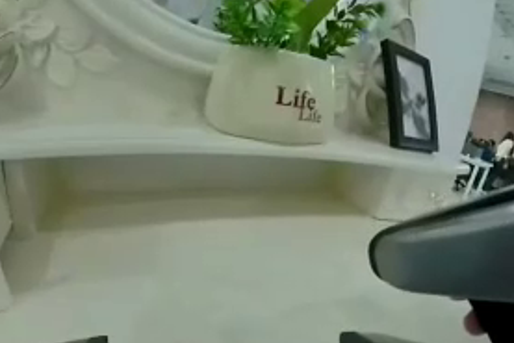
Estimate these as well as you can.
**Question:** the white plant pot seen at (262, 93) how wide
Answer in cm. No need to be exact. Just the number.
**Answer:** 8

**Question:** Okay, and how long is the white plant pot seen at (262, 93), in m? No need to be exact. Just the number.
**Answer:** 0.12

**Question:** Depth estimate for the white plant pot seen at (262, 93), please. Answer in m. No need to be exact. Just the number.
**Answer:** 0.22

